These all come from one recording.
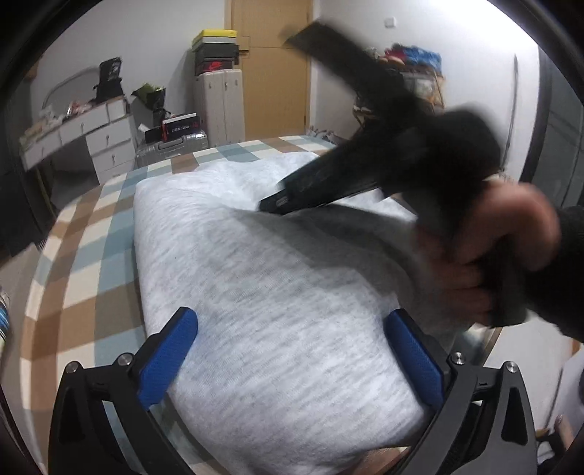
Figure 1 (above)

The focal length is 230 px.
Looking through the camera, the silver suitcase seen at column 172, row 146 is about 108.2 cm away.
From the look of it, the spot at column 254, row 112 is 183.7 cm from the camera.
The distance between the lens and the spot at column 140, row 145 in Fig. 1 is 109.0 cm.
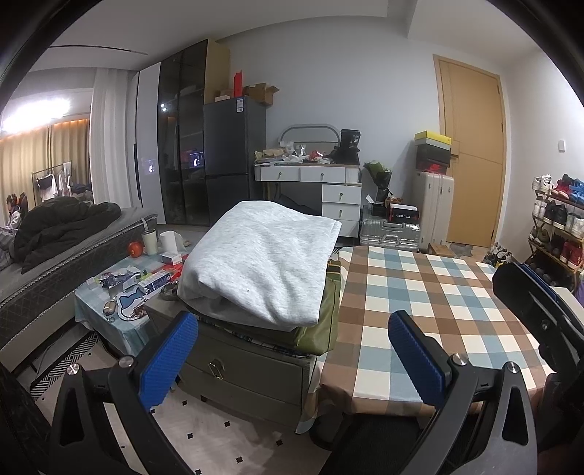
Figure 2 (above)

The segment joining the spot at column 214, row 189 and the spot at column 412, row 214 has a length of 178.5 cm.
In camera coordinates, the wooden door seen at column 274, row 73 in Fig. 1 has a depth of 165.2 cm.
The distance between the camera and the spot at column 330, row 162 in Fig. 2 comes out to 174.8 cm.
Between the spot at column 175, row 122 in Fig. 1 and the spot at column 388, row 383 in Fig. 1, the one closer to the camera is the spot at column 388, row 383 in Fig. 1.
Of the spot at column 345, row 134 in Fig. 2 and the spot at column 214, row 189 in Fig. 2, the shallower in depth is the spot at column 345, row 134 in Fig. 2.
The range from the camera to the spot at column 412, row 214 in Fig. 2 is 145.0 cm.
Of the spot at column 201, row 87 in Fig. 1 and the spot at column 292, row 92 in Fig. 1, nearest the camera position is the spot at column 201, row 87 in Fig. 1.
